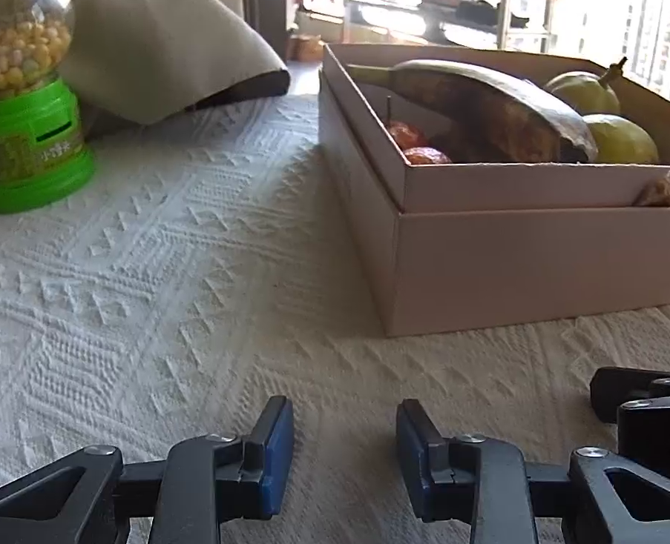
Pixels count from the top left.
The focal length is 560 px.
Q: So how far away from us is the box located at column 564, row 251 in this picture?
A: approx. 192 millimeters
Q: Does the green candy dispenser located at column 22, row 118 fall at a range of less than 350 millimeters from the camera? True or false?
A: true
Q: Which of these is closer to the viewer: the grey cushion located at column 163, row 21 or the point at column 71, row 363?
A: the point at column 71, row 363
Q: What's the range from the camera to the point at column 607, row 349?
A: approx. 198 millimeters
